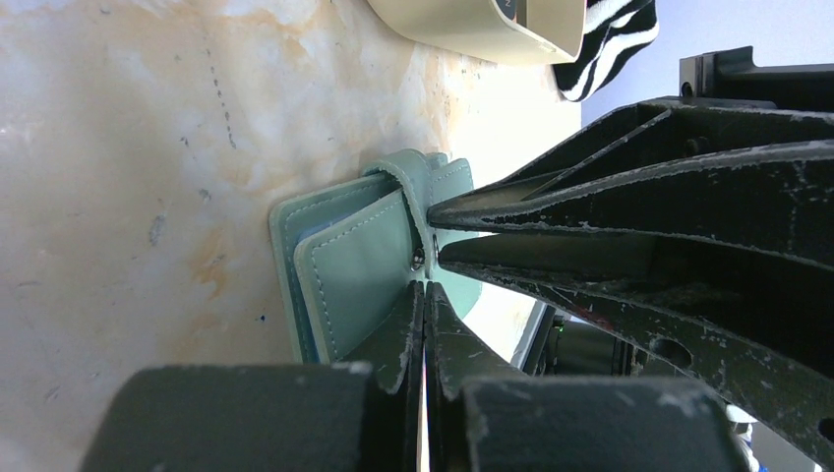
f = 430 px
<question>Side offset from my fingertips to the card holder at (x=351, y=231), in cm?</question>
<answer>left by 2.0 centimetres</answer>
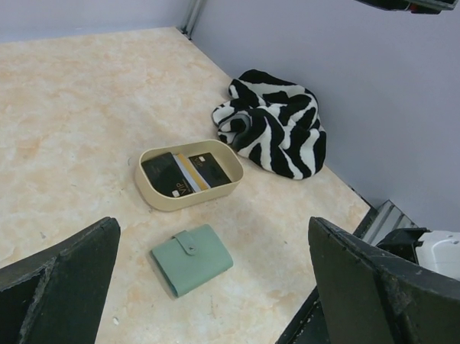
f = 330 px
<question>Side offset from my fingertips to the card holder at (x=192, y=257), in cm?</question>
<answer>left by 2.9 centimetres</answer>
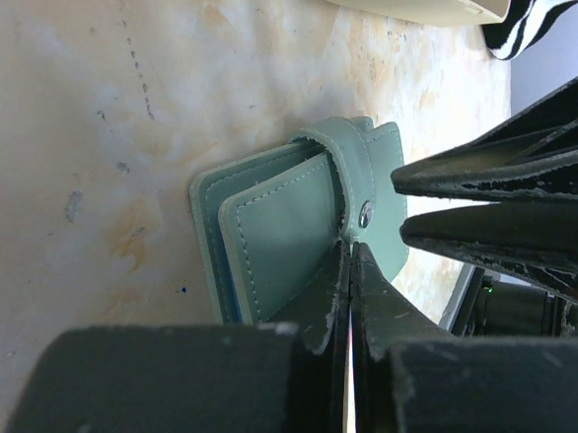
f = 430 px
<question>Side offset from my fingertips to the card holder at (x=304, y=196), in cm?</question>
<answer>left by 1.4 centimetres</answer>
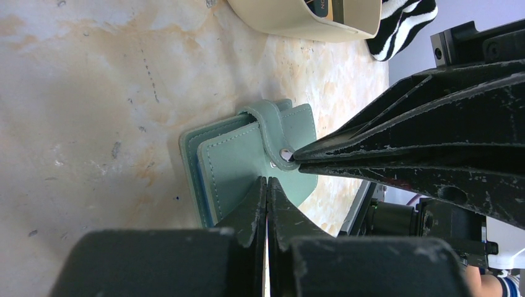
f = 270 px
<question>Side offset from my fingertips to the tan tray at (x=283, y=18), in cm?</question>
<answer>right by 0.8 centimetres</answer>
